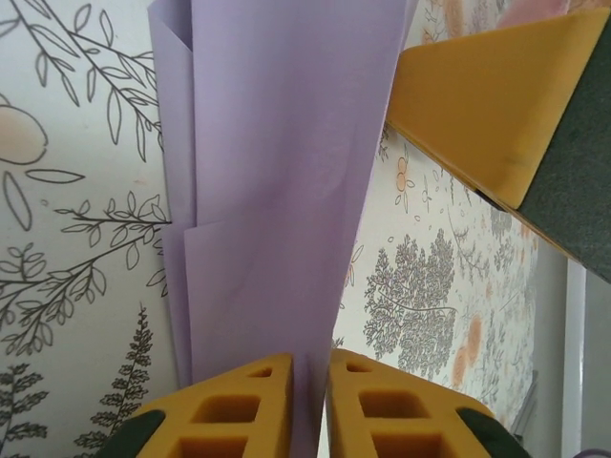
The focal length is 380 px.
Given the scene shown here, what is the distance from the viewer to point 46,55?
0.064 metres

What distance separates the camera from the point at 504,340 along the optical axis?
15.76 inches

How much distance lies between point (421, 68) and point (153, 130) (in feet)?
0.204

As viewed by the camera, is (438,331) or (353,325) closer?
(353,325)

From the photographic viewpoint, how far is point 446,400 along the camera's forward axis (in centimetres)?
6.5

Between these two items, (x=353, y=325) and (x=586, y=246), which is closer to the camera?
(x=586, y=246)

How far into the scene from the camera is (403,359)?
18.9 cm

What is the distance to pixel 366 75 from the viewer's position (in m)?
0.087

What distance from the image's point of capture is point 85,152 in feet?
0.229

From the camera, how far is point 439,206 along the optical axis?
0.223m

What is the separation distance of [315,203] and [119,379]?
2.22 inches

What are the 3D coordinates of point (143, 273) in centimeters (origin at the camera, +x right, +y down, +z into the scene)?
(-3.4, 0.9, 8.0)

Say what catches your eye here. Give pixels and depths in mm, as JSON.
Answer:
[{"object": "half-folded lavender paper", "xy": [277, 190], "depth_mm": 93}]

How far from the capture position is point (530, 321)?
0.550 metres

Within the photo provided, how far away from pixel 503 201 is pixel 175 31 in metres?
0.079

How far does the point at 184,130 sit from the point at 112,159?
1.8cm

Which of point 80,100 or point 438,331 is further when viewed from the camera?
point 438,331

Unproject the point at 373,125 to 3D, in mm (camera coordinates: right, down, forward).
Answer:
(16, -24, 85)
